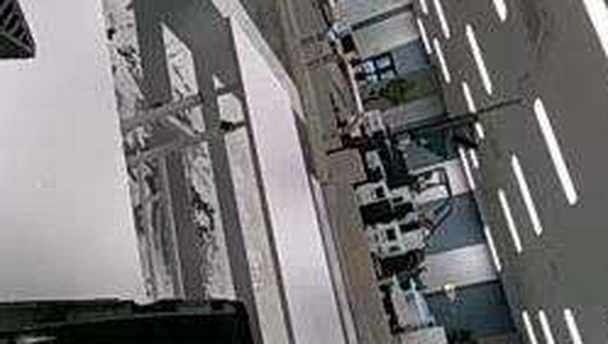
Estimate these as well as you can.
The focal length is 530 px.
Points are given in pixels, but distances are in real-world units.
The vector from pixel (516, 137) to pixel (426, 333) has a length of 4.0 m.
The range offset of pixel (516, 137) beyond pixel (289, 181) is 5.8 m.
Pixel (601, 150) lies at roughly 4.9 m from the camera.
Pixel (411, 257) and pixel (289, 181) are 7.9 m apart.
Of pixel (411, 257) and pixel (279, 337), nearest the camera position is pixel (279, 337).
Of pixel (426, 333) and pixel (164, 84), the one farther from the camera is pixel (426, 333).
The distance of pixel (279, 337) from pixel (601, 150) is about 3.3 m.
